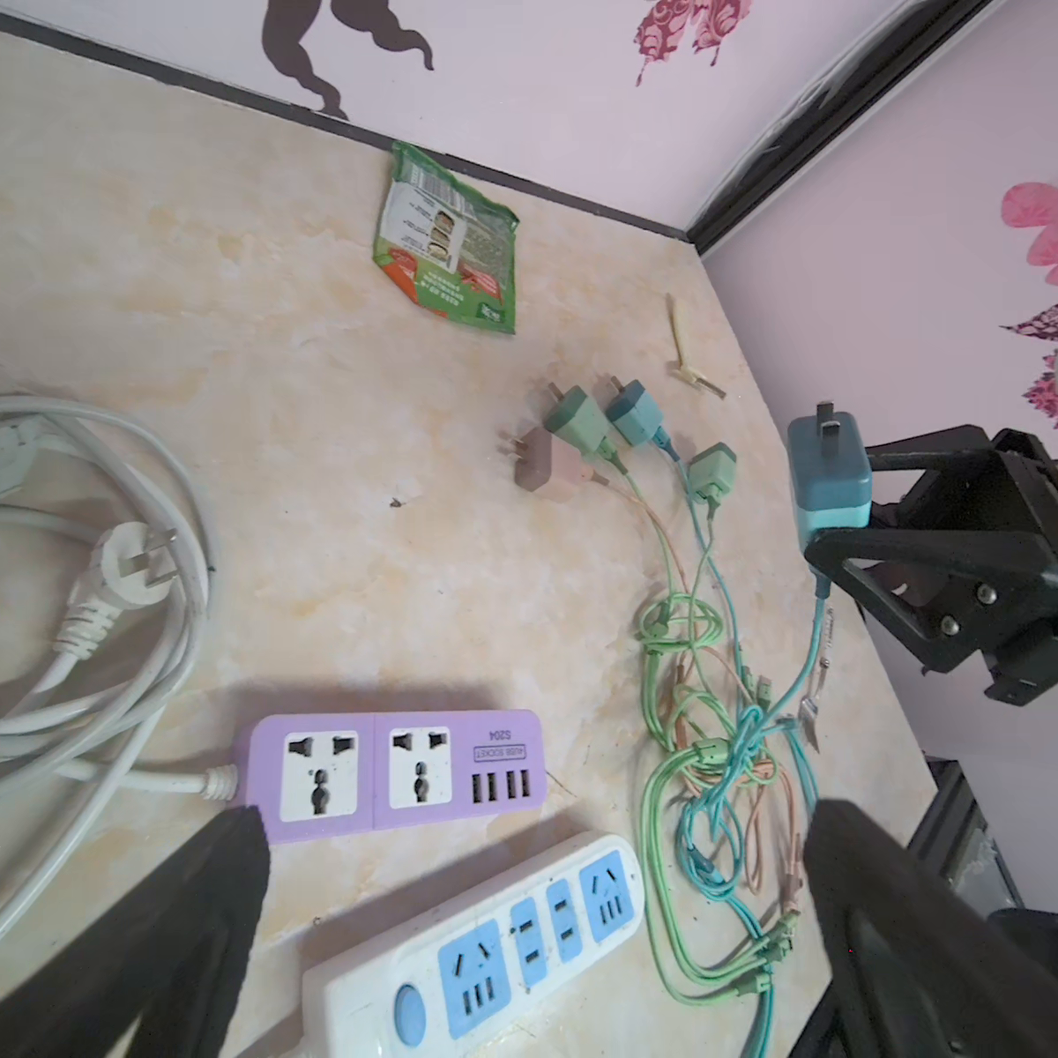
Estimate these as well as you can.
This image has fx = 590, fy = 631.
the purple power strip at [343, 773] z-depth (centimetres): 27.0
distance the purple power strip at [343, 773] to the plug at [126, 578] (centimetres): 12.2
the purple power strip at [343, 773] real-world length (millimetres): 157
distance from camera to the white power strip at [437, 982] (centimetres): 26.5
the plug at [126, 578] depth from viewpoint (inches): 9.7
